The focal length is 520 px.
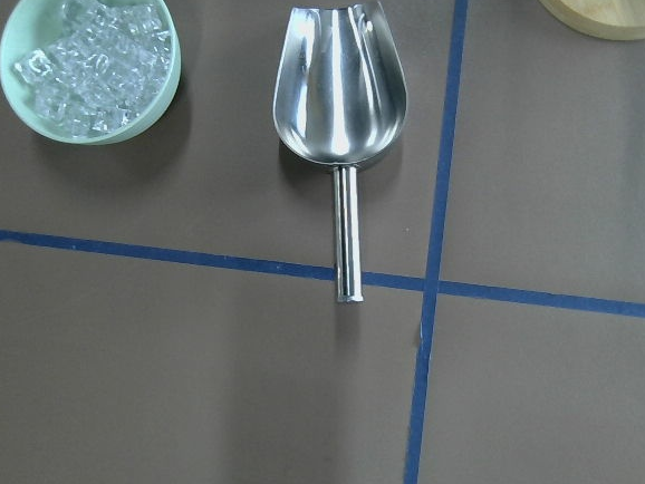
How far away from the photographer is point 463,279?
389 millimetres

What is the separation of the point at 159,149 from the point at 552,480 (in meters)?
0.39

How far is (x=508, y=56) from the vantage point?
1.315ft

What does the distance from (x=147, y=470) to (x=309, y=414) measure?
134 millimetres

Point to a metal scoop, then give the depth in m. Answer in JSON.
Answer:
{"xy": [340, 88], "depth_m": 0.388}

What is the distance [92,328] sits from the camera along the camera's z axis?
0.42m

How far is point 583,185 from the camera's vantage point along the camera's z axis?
386 millimetres

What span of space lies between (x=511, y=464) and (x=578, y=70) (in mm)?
301

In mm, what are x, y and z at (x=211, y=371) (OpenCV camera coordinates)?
(-86, 101, 403)

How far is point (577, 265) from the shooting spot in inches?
15.01

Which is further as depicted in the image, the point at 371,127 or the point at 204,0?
the point at 204,0

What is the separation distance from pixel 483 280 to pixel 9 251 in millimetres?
383

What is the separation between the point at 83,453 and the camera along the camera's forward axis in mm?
408

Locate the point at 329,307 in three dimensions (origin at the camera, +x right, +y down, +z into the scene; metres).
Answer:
(0.006, 0.050, 0.398)

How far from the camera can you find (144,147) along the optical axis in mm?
425

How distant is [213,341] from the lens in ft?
1.33

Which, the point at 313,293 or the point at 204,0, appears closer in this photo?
the point at 313,293
